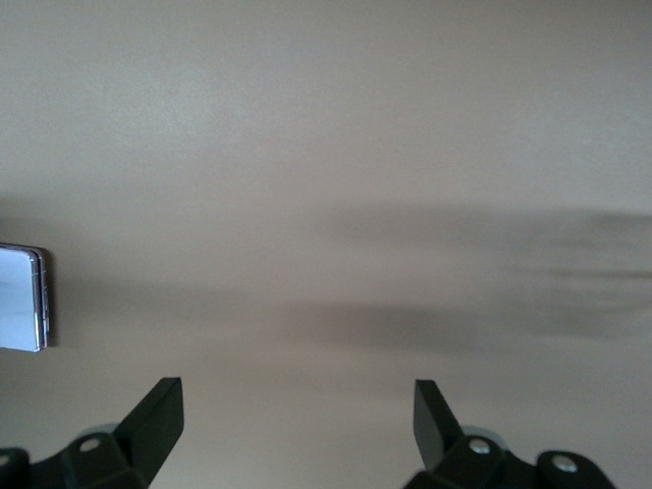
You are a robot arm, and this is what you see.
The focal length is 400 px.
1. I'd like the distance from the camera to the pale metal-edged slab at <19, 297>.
30.8 cm
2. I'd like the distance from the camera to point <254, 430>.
34.6 cm
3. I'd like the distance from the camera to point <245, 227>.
30.9 cm
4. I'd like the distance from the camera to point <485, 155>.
29.1 cm
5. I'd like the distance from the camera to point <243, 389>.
33.8 cm
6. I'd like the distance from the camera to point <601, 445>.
33.8 cm
